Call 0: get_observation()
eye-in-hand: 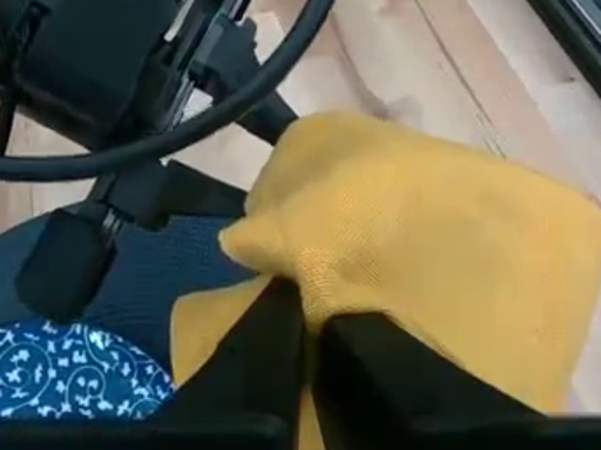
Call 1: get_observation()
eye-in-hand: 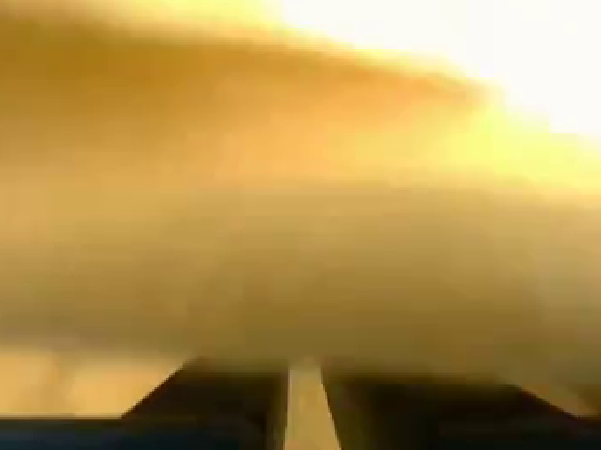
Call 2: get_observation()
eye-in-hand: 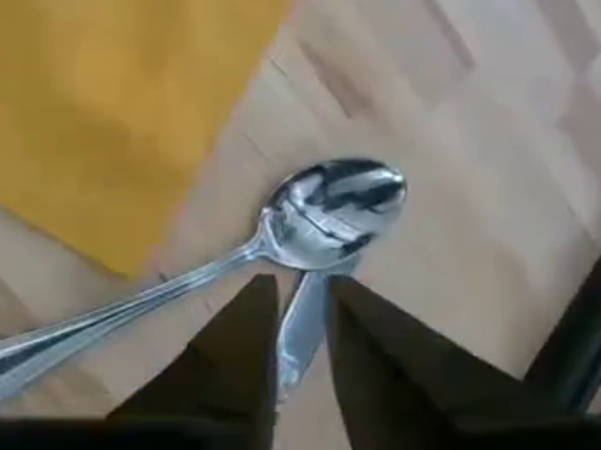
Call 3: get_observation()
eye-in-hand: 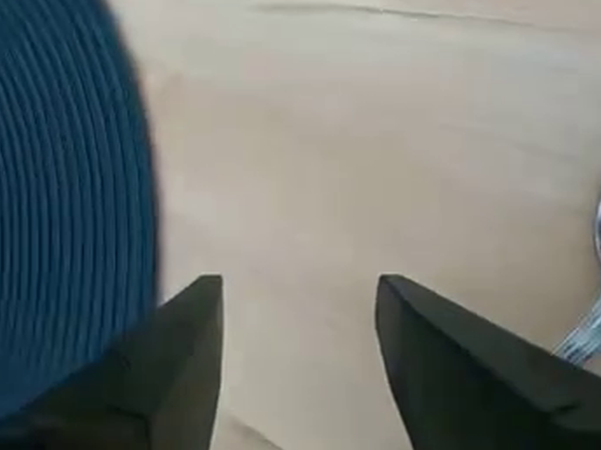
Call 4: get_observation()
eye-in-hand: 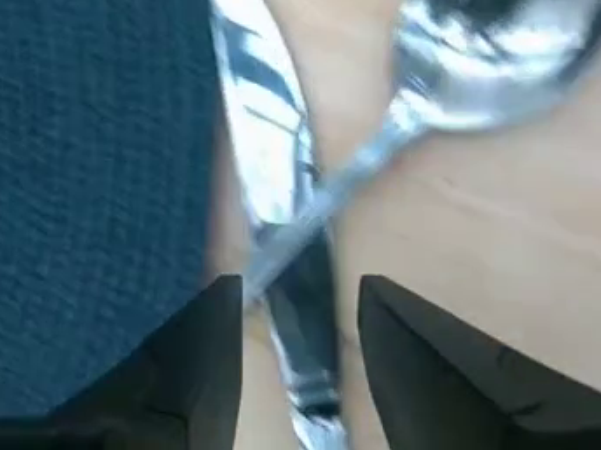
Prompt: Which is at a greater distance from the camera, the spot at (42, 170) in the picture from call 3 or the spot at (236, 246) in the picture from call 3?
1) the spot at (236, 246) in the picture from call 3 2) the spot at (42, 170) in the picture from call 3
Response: 2)

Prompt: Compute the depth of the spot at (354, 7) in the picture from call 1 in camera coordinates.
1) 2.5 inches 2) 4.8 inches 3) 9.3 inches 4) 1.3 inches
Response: 3)

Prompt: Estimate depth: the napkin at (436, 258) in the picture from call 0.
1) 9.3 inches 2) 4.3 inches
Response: 2)

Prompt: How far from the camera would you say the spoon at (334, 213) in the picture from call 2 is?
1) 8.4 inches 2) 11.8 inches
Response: 1)

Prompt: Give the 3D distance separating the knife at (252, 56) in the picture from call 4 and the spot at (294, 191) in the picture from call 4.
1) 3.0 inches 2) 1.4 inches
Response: 2)

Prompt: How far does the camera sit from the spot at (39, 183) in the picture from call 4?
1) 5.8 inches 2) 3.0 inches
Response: 1)

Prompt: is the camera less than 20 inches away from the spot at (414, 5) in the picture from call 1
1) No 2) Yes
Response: 2)

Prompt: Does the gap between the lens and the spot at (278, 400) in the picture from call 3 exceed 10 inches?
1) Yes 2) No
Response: 2)

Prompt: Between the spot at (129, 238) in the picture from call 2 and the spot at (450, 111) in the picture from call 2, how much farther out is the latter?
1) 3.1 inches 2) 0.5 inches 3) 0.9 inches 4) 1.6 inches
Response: 1)

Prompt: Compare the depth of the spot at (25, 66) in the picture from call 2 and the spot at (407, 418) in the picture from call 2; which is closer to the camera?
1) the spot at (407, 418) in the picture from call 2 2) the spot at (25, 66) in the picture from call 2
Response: 1)

